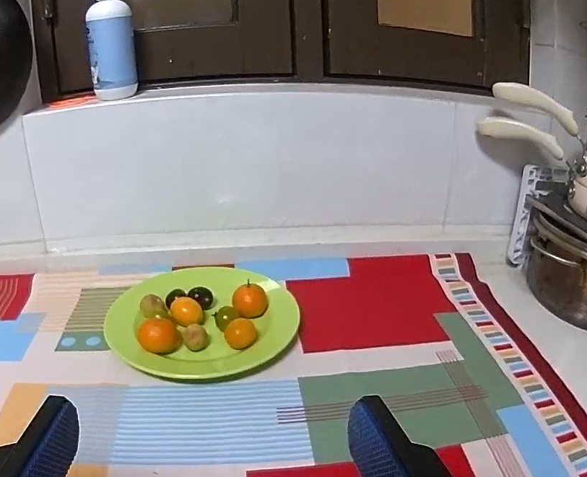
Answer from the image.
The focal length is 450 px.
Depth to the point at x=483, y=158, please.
60.6 cm
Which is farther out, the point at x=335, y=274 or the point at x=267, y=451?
The point at x=335, y=274
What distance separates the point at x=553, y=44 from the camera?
55.5 cm
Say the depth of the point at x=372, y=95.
55.0 cm
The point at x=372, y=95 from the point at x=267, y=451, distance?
43.5 cm
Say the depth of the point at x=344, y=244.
61.1 cm
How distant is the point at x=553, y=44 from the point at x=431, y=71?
21.4 cm
